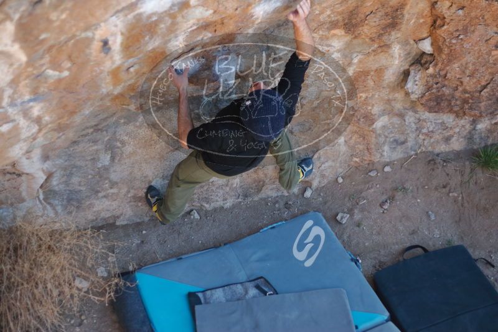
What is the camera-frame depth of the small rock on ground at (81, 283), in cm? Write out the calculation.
Opposite edges: (74, 280), (88, 287)
Physical size across the view ~ 9.5 cm
Apparent size = sqrt((88 - 74)**2 + (287 - 280)**2) = 16 px
Focal length ~ 440 px
Distance from the camera = focal length * physical size / apparent size = 440 * 9.5 / 16 = 261.2 cm
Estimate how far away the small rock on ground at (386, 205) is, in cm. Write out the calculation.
Opposite edges: (392, 198), (381, 209)
Physical size across the view ~ 11.7 cm
Apparent size = sqrt((392 - 381)**2 + (209 - 198)**2) = 16 px
Distance from the camera = focal length * physical size / apparent size = 440 * 11.7 / 16 = 321.8 cm
